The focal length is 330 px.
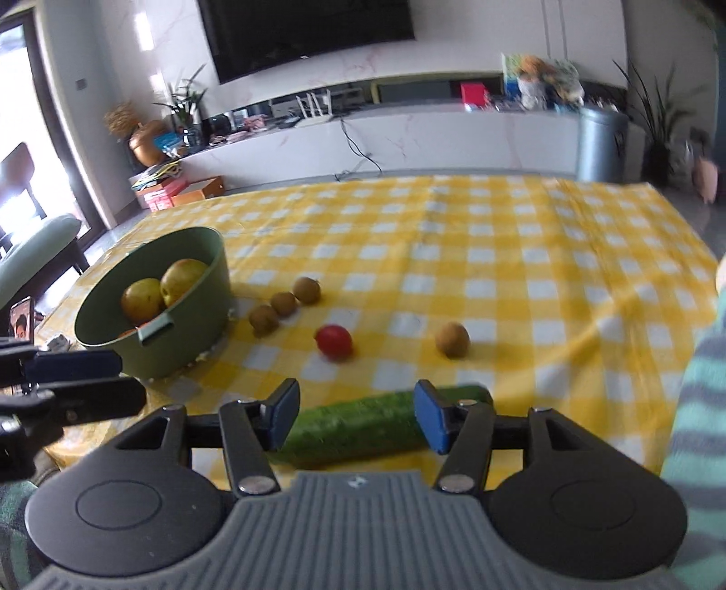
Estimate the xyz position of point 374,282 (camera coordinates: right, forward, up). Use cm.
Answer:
(1.8, 35.9, 2.4)

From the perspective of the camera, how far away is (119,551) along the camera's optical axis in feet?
0.101

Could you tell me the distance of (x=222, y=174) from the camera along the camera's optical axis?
6.471 ft

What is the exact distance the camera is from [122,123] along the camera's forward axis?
72.45 inches

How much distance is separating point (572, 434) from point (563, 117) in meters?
1.775

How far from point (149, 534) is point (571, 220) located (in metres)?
0.496

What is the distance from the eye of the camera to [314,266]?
40.4cm

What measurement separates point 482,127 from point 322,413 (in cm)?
165.8

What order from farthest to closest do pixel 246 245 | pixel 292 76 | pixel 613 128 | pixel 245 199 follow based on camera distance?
pixel 292 76
pixel 613 128
pixel 245 199
pixel 246 245

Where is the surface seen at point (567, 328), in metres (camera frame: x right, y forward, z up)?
(0.184, 0.257, -0.020)

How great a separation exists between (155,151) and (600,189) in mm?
2582

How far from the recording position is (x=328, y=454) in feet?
0.665

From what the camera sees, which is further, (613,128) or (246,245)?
(613,128)

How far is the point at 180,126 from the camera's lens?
1985mm

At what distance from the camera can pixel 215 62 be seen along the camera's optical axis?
1.585m

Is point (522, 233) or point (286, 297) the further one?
point (522, 233)

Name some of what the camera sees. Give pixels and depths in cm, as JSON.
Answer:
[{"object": "table", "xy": [567, 254], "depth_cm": 33.0}, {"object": "lone brown fruit", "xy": [453, 340], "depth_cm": 25.9}, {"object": "green bowl", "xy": [200, 309], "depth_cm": 28.3}, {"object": "cucumber", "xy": [359, 427], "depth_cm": 20.1}, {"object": "red tomato", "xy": [335, 341], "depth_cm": 28.0}]

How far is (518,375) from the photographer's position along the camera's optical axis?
0.238 metres
